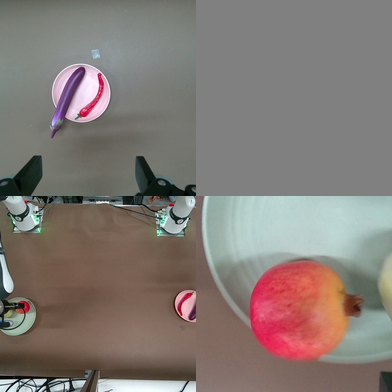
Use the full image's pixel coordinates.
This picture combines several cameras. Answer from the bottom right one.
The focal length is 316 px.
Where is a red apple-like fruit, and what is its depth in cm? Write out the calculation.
Location: (297, 320)
Opposite edges: (263, 274), (337, 346)
Size in the image = sqrt((337 - 263)**2 + (346 - 274)**2) = 103 px
Physical size ~ 7.7 cm
Distance = focal length * physical size / size in the image = 316 * 7.7 / 103 = 23.6 cm
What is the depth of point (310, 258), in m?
0.267
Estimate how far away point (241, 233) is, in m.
0.257
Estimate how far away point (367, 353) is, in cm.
28.5
